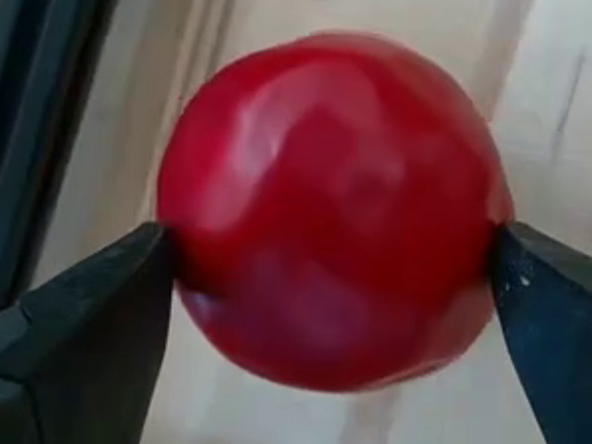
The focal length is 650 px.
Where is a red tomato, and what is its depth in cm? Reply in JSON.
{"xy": [331, 190], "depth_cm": 9.7}
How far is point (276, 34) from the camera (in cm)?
15.1
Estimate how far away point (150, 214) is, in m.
0.155
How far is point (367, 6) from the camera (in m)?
0.149
